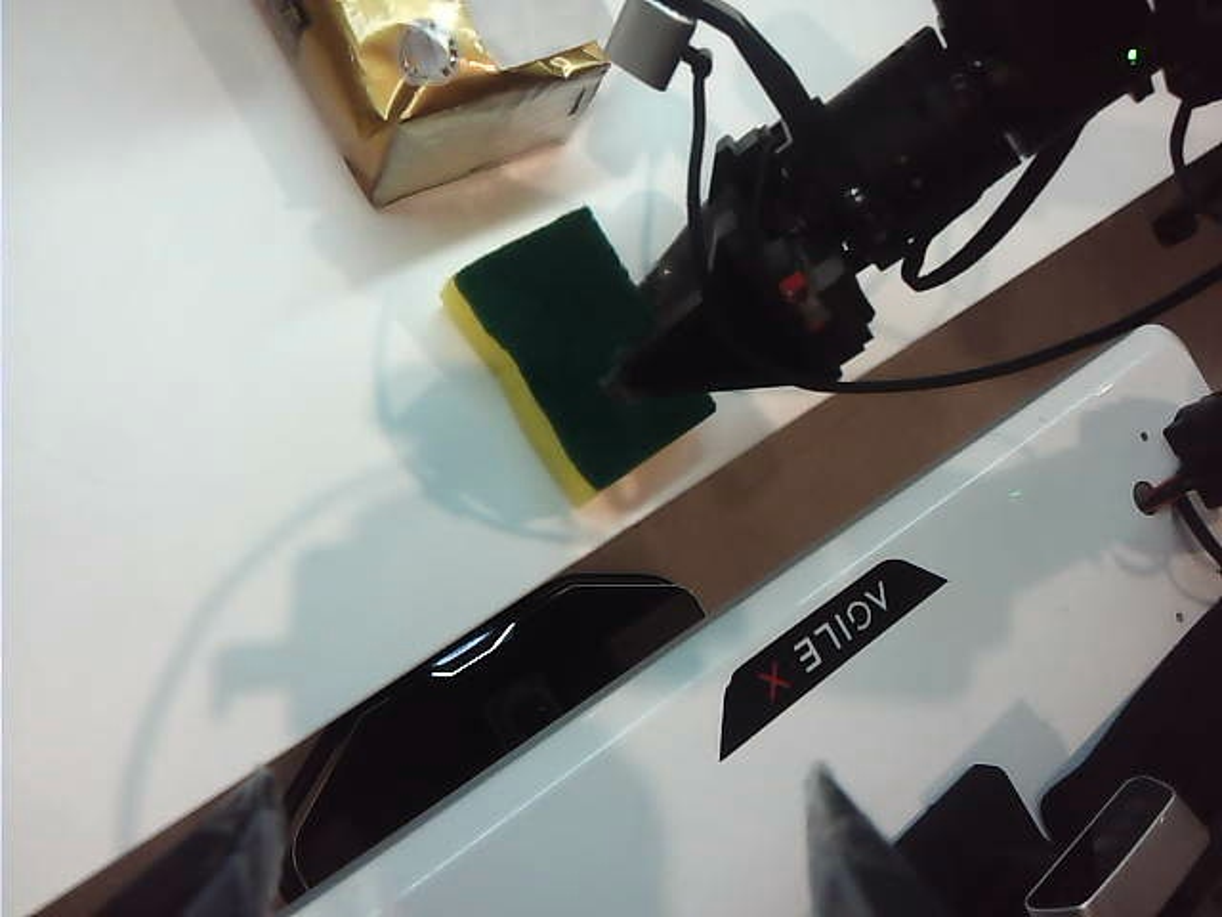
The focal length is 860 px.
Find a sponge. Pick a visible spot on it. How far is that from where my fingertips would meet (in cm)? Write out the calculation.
Where the fingertips would meet: at (542, 808), depth ~ 9.5 cm
Sponge: at (548, 306), depth ~ 34.6 cm
Forward = object depth - fingertip depth = 34.6 - 9.5 = 25.1 cm
Right of the fingertips ~ -2.2 cm
Down from the fingertips ~ -10.0 cm
Total distance = sqrt(forward**2 + right**2 + down**2) = sqrt(25.1**2 + (-2.2)**2 + (-10.0)**2) = 27.1 cm
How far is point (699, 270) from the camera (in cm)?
29.5
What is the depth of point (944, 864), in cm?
38.1
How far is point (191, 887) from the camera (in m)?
0.077
